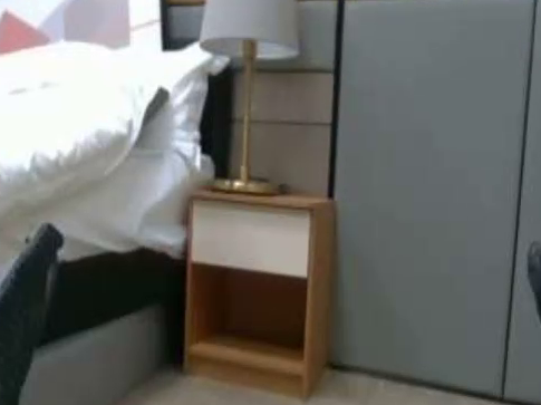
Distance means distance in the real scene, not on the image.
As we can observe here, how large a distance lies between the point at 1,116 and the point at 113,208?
1.059 feet

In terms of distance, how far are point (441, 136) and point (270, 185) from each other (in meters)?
0.529

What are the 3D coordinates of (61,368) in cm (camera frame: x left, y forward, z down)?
(46.1, 116.2, 27.5)

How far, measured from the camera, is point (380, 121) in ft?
5.680

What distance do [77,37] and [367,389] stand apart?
1.421 m

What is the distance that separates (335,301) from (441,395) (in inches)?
15.60

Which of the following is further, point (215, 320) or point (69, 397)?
point (215, 320)

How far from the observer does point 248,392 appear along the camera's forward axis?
1.565m

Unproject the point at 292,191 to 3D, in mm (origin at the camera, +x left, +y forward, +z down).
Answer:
(-71, 1815, -24)

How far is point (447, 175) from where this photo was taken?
1672 millimetres

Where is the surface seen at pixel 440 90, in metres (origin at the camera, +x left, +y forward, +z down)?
(-0.508, 1.677, -0.248)

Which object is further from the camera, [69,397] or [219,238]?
[219,238]

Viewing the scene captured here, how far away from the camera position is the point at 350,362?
1793 millimetres

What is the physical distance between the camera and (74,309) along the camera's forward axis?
1.225 meters

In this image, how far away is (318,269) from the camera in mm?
1583

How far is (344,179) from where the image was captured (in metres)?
1.772

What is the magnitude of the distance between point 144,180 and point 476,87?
986mm

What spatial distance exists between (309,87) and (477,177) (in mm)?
559

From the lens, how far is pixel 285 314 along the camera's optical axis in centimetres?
177.9

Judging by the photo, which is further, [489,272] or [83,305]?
[489,272]

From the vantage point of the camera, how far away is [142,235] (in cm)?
139.3
